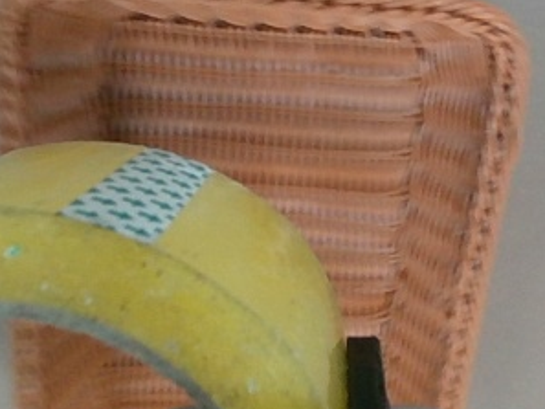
Locate the basket and estimate the distance from the camera (m). Write skip for anything that's not in the picture.

(312, 123), 0.385 m

Find the tape and give the pixel. Write skip for anything that's not in the picture.

(140, 257)

